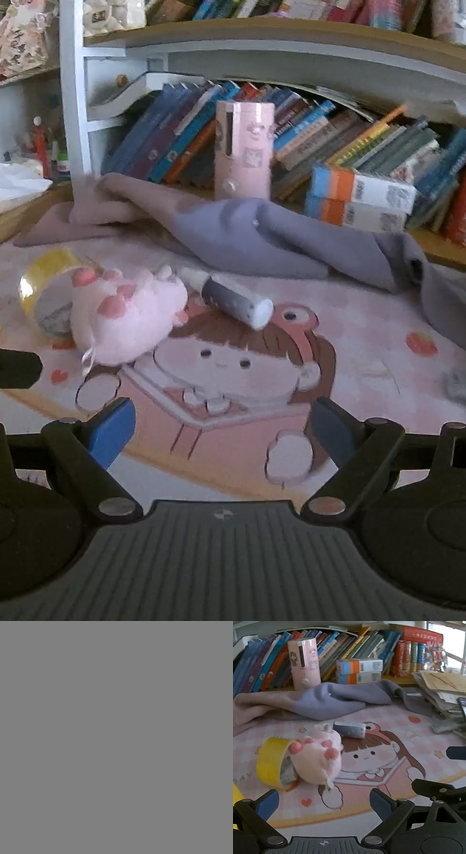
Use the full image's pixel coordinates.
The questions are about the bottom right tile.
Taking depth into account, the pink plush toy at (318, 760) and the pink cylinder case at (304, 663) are 31.3 cm apart.
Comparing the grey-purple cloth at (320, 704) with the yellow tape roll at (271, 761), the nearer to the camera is the yellow tape roll.
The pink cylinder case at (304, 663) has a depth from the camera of 42.5 cm.
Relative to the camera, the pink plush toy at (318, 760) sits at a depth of 24.1 cm.
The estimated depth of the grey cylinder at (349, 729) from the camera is 36.5 cm.
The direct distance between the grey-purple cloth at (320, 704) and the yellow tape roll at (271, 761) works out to 22.3 cm.
